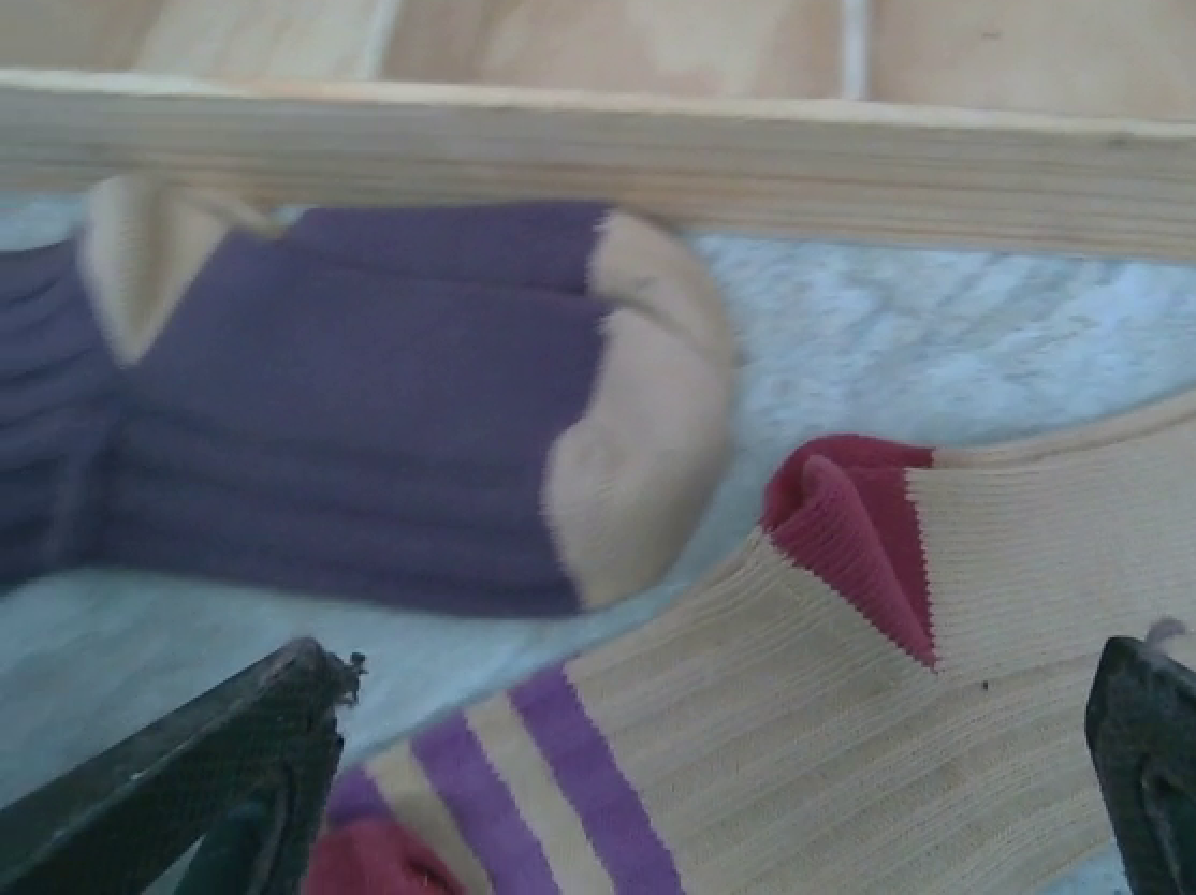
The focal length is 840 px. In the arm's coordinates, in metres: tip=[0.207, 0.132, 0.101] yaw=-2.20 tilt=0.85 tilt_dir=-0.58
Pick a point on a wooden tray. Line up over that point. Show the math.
Wooden tray: at (645, 134)
Going straight down, the gripper lands at: (739, 707)
Offset right in the image ≈ -0.016 m
Offset up in the image ≈ 0.119 m
Image right, in the arm's axes = (cos(yaw), sin(yaw)) = (cos(-2.20), sin(-2.20)) = (-0.589, -0.808)
Image up, in the arm's axes = (-sin(yaw), cos(yaw)) = (0.808, -0.589)
Move = offset right × image right + offset up × image up = -0.016 × (-0.589, -0.808) + 0.119 × (0.808, -0.589) = (0.106, -0.057) m
New position = tip + move = (0.207, 0.132) + (0.106, -0.057) = (0.313, 0.075) m
Length of the move = √(0.106² + (-0.057)²) = 0.120 m
Lined up to begin with (within 0.02 m)? 0.120 ≥ 0.02, so no
